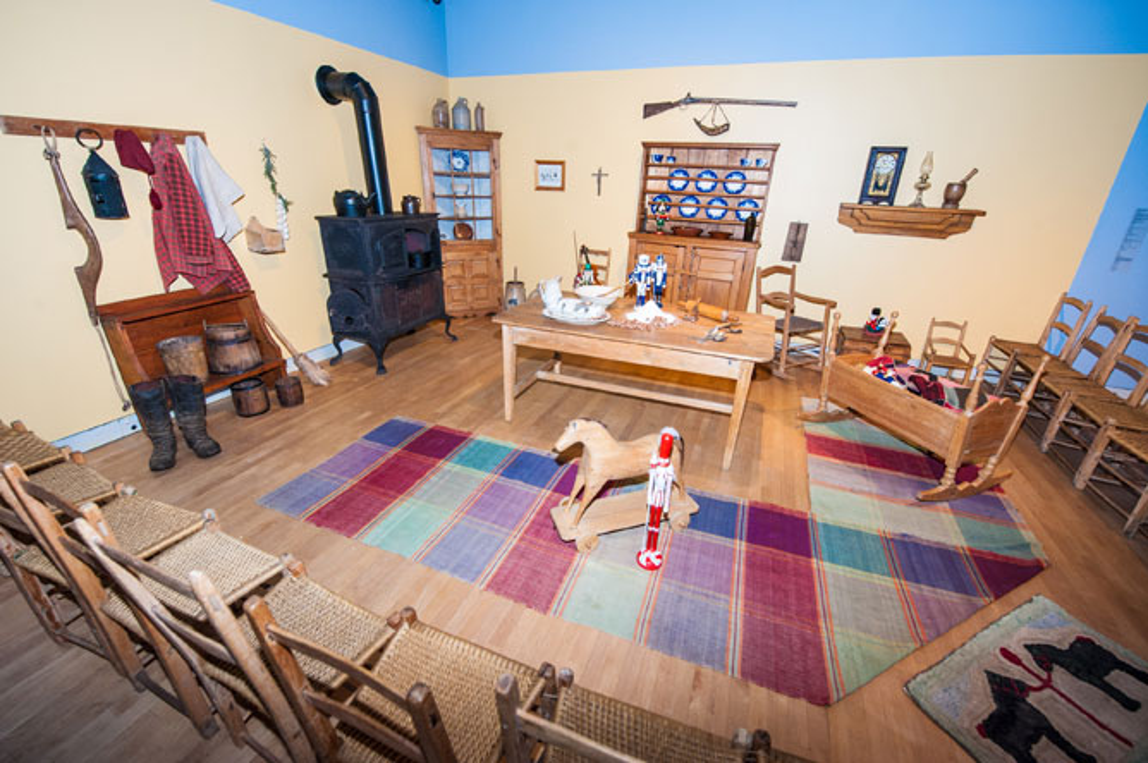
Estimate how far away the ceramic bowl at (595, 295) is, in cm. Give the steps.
Endpoints: (574, 290), (622, 295)
Real span: about 36.9 cm
Span in pixels = sqrt((622 - 574)^2 + (295 - 290)^2) = 48 px
Focal length: about 460 px
Depth = focal length * real span / span in pixels = 460 * 36.9 / 48 = 353.6 cm
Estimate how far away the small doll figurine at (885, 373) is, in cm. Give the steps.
Endpoints: (864, 366), (905, 386)
Real span: about 31.7 cm
Span in pixels = sqrt((905 - 864)^2 + (386 - 366)^2) = 46 px
Depth = focal length * real span / span in pixels = 460 * 31.7 / 46 = 317.0 cm
